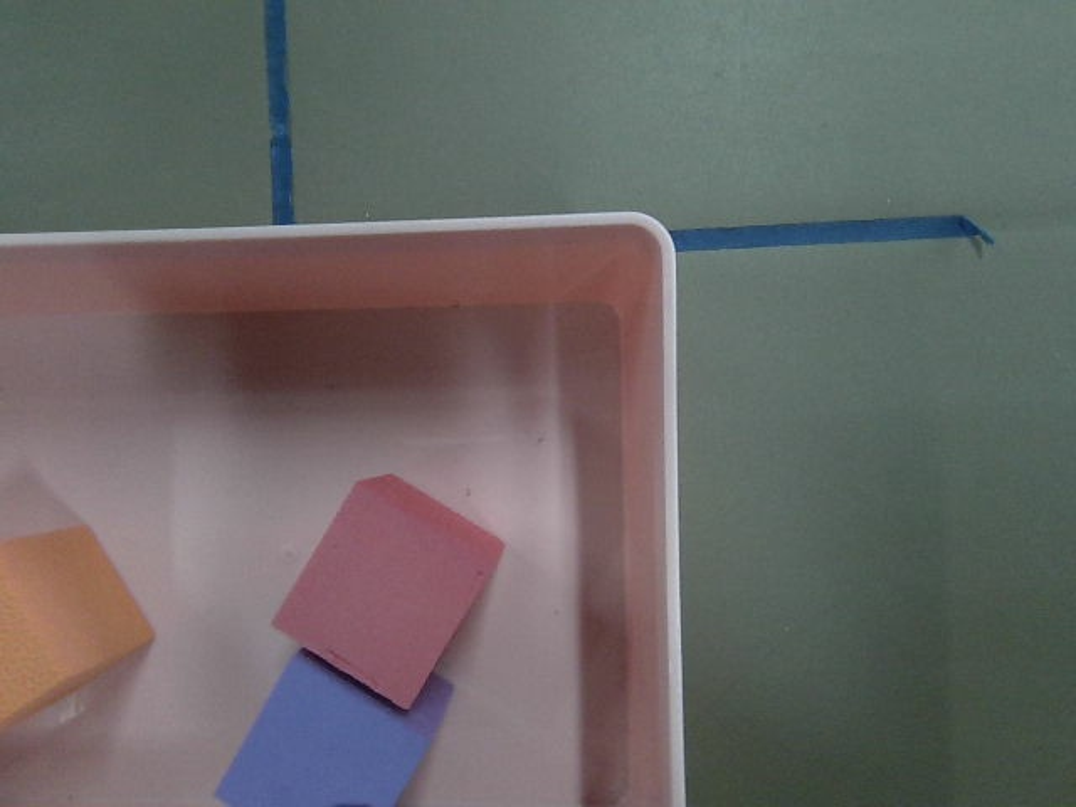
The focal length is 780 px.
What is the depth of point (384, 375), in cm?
35.4
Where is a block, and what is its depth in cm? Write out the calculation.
Pixel: (397, 570)
Edges: (338, 668), (439, 503)
Apparent span = √((439 − 338)² + (668 − 503)²) = 193 px
Physical span ≈ 7.7 cm
Depth = focal length × physical span / apparent span = 780 × 7.7 / 193 = 31.1 cm
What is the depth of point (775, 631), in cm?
34.5
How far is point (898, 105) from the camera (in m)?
0.351
